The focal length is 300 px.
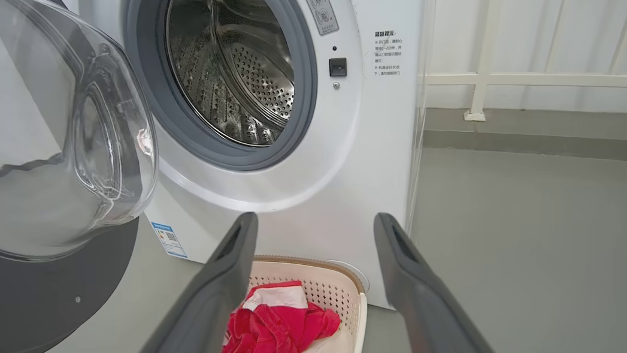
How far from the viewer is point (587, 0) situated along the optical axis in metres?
1.058

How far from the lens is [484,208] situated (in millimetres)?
897

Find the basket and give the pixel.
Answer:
(355, 299)

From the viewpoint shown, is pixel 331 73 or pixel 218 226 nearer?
pixel 331 73

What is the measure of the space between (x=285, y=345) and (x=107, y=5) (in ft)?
2.132

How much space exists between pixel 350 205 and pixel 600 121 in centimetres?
128.9

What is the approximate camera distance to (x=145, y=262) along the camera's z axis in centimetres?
83.6

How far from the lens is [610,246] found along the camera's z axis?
0.709m

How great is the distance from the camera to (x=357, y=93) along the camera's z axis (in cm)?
41.7

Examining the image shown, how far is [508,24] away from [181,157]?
4.320ft

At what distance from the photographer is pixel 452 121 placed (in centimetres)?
130.1

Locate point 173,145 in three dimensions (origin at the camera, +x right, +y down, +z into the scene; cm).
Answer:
(-29.0, -6.4, 60.3)

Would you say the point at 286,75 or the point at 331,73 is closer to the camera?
the point at 331,73

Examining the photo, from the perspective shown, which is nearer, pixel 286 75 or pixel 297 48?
pixel 297 48

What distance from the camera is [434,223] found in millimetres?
859

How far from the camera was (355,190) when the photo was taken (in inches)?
18.70

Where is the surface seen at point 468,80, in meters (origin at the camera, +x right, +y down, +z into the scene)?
(0.637, -0.395, 1.249)

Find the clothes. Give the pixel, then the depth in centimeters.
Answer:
(270, 336), 47.5 centimeters

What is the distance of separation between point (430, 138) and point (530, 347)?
89.8 cm
